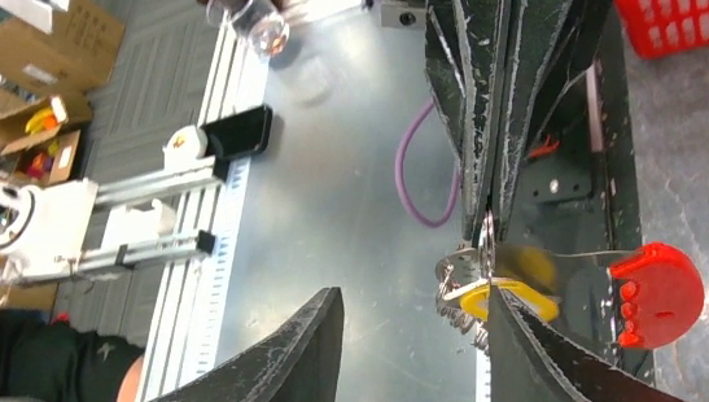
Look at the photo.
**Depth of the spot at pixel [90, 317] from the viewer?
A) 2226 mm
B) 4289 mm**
A)

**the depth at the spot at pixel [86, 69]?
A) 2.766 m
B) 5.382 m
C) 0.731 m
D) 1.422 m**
A)

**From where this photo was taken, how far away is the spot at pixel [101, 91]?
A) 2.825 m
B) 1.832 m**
A)

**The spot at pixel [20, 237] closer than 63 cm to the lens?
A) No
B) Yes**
A)

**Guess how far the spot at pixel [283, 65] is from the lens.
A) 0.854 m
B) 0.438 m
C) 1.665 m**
A)

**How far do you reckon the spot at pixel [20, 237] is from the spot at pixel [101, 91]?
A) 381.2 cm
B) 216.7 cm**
B)

